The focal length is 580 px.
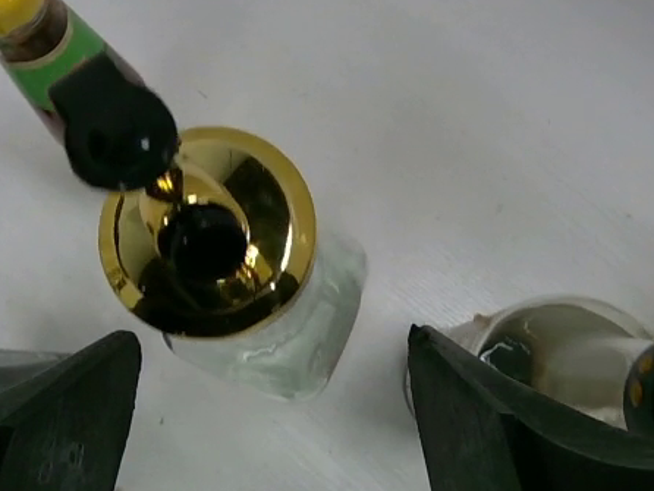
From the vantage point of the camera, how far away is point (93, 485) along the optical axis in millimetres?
110

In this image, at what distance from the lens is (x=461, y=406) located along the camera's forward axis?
10.4 cm

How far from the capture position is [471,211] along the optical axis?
1.192ft

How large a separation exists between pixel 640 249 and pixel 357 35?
0.222 m

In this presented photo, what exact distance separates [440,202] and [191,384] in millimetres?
188

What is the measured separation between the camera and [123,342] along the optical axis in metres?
0.134

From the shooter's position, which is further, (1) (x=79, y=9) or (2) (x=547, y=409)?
(1) (x=79, y=9)

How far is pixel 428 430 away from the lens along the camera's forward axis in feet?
0.422

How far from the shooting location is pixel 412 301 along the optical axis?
351 mm

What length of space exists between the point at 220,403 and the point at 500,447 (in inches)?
10.88

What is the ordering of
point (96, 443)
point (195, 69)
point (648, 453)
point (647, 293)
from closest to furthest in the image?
1. point (648, 453)
2. point (96, 443)
3. point (647, 293)
4. point (195, 69)

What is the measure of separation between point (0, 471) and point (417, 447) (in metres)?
0.288

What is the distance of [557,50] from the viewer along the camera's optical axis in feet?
1.269

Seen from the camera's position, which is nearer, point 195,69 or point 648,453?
point 648,453

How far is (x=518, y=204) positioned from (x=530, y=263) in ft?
0.121

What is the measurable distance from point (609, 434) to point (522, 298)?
0.282 m

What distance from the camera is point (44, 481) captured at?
3.52 inches

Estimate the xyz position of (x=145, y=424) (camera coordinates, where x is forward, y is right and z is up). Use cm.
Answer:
(33.5, -10.8, -10.6)

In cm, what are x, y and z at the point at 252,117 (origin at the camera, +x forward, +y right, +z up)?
(37.7, -4.8, 8.3)

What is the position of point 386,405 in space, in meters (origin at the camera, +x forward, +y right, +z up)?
(0.338, 0.034, -0.093)

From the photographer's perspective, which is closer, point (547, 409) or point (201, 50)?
point (547, 409)

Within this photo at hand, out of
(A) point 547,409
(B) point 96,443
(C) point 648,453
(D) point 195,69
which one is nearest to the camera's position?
(C) point 648,453

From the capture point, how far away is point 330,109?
378 mm
